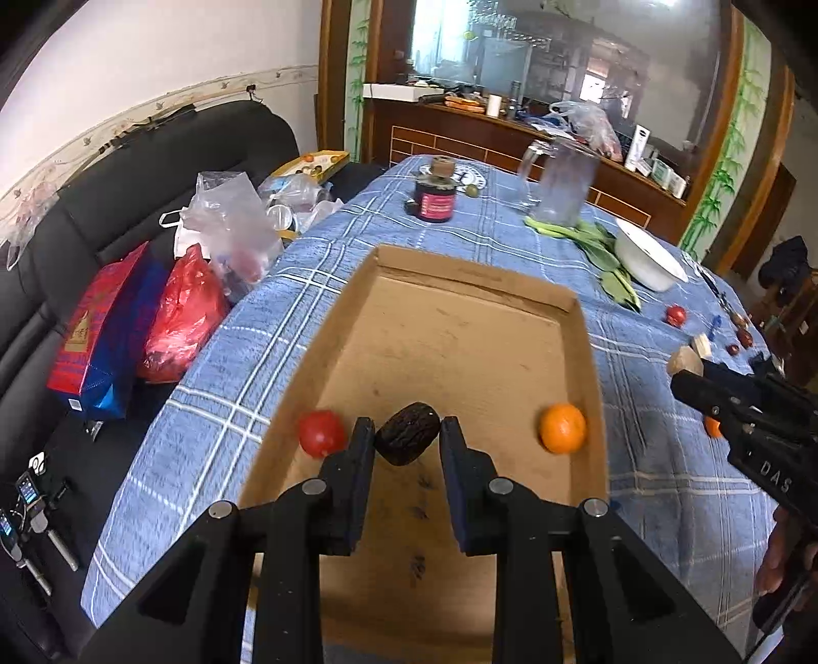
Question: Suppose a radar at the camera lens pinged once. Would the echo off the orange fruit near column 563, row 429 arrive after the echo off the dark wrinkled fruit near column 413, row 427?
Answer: Yes

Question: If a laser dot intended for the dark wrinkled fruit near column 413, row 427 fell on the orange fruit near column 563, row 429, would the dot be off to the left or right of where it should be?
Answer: Right

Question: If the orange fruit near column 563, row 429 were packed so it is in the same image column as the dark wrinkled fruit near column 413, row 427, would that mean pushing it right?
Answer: No

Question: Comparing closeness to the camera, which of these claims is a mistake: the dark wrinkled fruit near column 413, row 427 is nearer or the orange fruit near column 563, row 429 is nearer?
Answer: The orange fruit is nearer

